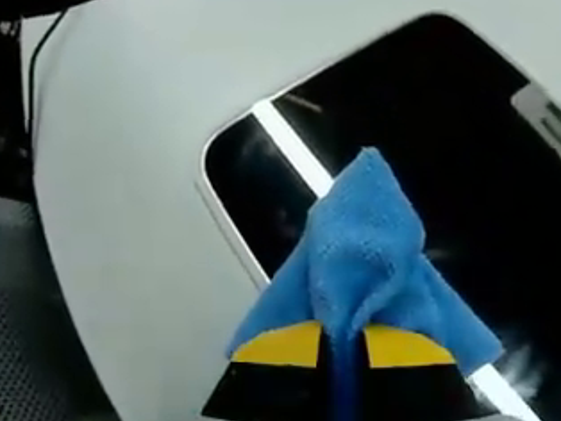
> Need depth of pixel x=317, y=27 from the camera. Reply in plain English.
The camera sees pixel x=317, y=27 at a depth of 193 mm.
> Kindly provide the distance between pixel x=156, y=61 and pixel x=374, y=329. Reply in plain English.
A string stretched from pixel x=156, y=61 to pixel x=374, y=329 would measure 189 mm.
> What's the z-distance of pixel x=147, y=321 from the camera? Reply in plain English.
The distance between the lens and pixel x=147, y=321 is 154 mm.
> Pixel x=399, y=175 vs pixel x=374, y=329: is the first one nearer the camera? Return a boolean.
false
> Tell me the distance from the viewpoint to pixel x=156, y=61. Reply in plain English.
From the viewpoint of this photo, pixel x=156, y=61 is 206 mm away.
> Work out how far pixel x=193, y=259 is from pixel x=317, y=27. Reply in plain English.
Pixel x=317, y=27 lies at a distance from pixel x=193, y=259 of about 140 mm.
